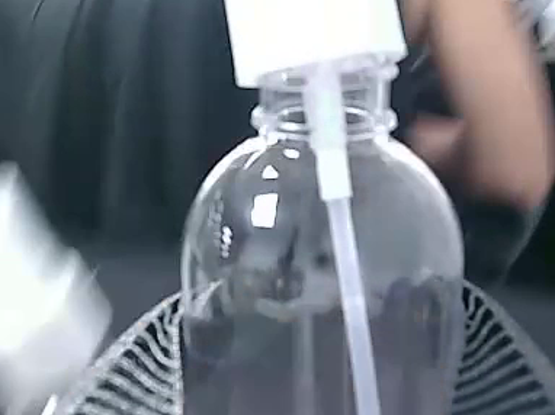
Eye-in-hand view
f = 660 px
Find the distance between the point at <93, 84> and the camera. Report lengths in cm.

43.8 centimeters

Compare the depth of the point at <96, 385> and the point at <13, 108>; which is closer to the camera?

the point at <96, 385>

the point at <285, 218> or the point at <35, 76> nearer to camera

the point at <285, 218>

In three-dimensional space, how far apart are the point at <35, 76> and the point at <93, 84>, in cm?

4.1 centimeters

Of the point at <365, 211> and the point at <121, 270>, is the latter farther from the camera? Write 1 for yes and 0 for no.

1

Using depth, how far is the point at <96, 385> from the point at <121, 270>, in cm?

30.9 centimeters

